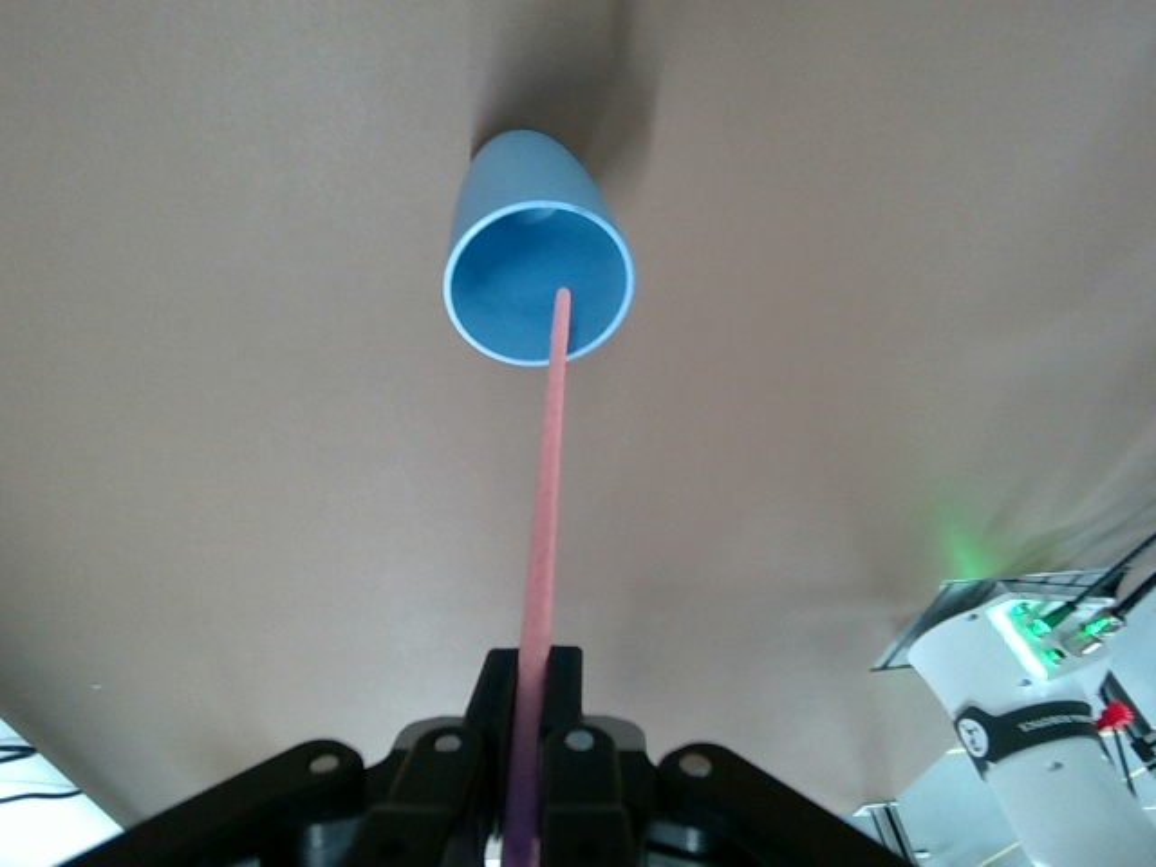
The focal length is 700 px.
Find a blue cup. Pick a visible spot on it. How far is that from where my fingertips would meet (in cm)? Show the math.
Where the fingertips would meet: pixel (536, 690), depth ≈ 16.4 cm
Blue cup: pixel (535, 233), depth ≈ 34.7 cm
Forward = object depth - fingertip depth = 34.7 - 16.4 = 18.3 cm
Right of the fingertips ≈ -1.2 cm
Down from the fingertips ≈ -16.0 cm
Straight-line distance = √(forward² + right² + down²) = √(18.3² + (-1.2)² + (-16.0)²) = 24.3 cm
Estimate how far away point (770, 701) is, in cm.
85.7
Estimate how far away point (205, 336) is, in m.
0.392
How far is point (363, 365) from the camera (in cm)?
42.2
